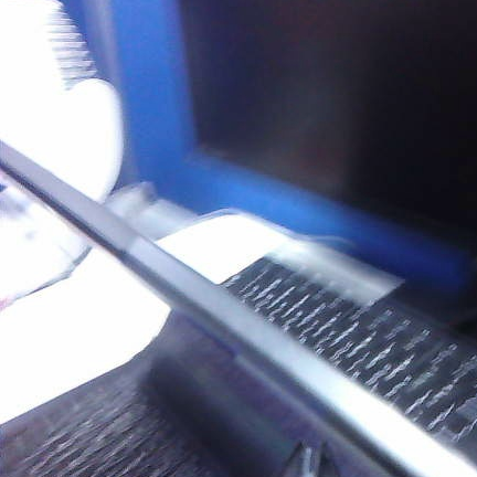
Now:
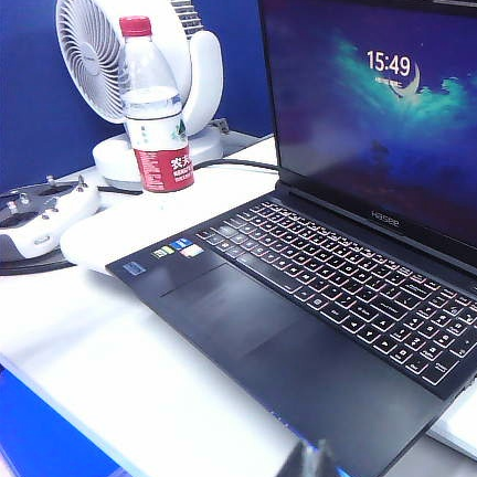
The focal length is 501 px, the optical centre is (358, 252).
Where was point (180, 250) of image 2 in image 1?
out of view
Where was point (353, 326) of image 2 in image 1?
out of view
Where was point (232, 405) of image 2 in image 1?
out of view
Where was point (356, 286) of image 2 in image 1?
out of view
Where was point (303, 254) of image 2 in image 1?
out of view
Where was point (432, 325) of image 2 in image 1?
out of view
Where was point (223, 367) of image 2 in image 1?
out of view
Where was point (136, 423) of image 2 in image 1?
out of view
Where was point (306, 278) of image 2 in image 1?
out of view
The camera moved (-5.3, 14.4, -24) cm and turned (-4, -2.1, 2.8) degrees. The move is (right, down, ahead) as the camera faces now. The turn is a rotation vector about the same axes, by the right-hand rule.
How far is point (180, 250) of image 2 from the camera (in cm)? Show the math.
Same point in image 1: out of view, so can't triangulate
Depth by eye ≈ 53.7 cm
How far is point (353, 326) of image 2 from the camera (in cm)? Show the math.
Same point in image 1: out of view, so can't triangulate
Depth by eye ≈ 43.2 cm
